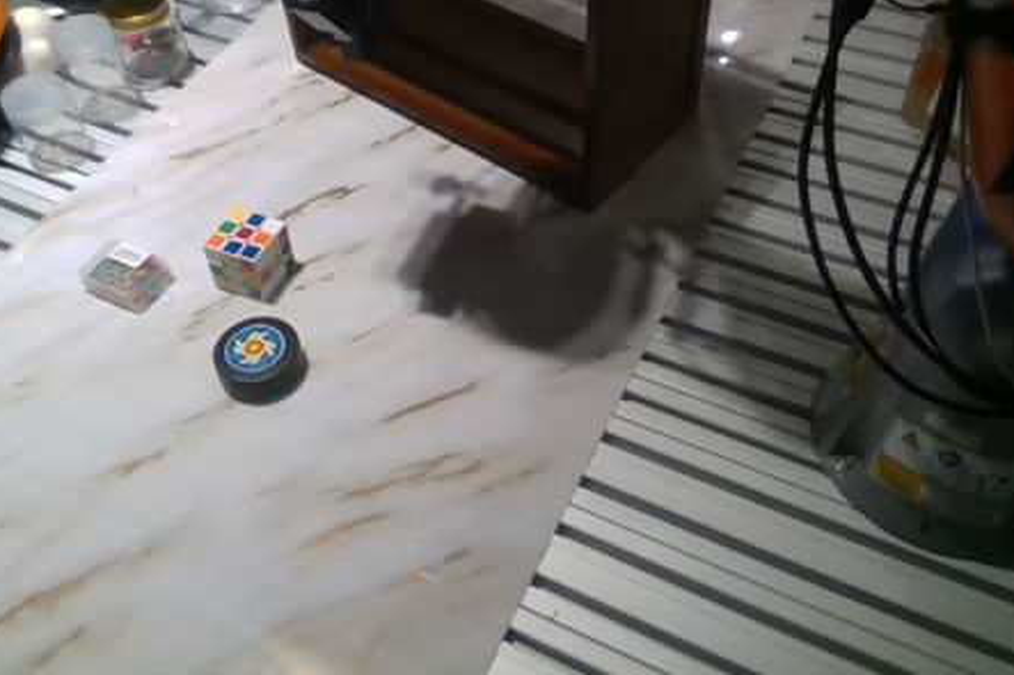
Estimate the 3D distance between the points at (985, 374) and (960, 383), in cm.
1.8
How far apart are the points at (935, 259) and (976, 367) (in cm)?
7.5
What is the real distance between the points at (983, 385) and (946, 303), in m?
0.06
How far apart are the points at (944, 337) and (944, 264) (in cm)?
4.8
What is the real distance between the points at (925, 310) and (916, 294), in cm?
1.4
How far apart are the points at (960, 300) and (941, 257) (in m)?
0.03
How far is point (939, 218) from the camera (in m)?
0.70
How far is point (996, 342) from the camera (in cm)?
66.0
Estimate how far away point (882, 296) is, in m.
0.74
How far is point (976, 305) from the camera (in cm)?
66.9
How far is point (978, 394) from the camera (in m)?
0.67
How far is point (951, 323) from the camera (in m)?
0.68
